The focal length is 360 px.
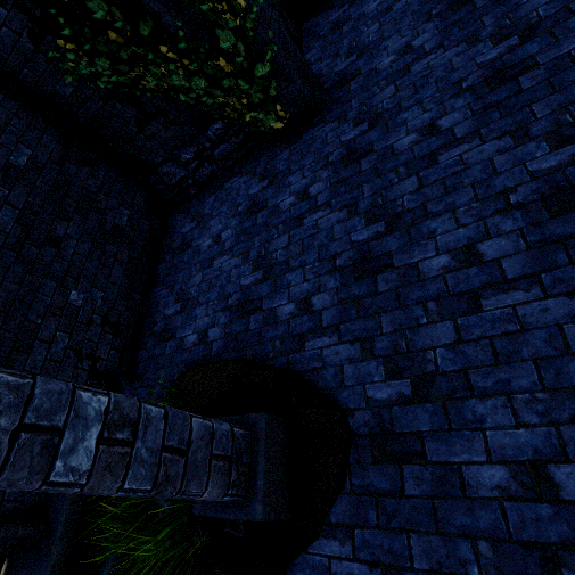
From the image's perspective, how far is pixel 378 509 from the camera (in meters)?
2.56

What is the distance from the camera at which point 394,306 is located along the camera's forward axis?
309 cm

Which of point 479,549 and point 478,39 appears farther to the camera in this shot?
point 478,39

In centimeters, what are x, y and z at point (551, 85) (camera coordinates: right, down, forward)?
(214, -165, 306)

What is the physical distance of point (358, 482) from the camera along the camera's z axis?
270cm

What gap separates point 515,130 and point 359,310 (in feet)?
6.41

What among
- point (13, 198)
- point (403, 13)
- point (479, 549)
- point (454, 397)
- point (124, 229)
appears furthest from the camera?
point (124, 229)

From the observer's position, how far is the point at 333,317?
342 cm

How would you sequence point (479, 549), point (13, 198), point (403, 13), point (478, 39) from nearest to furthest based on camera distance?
point (479, 549) → point (478, 39) → point (13, 198) → point (403, 13)

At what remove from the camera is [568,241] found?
8.32ft

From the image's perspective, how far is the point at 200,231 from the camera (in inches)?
219

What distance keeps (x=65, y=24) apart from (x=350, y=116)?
11.6ft

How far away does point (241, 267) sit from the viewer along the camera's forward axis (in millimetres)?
4563

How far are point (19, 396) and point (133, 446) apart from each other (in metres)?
0.66

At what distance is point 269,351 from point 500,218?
231 centimetres

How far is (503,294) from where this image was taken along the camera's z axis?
2.64 m

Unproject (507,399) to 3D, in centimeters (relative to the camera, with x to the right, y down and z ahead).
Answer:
(134, 68, 239)

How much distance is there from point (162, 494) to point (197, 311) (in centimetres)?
281

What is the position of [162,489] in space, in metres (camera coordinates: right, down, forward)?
(-0.73, 1.16, 2.10)

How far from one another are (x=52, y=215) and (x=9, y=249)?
30.6 inches

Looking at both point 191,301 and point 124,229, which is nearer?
point 191,301

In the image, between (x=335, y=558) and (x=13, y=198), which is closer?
(x=335, y=558)

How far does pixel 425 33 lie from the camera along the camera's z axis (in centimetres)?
428
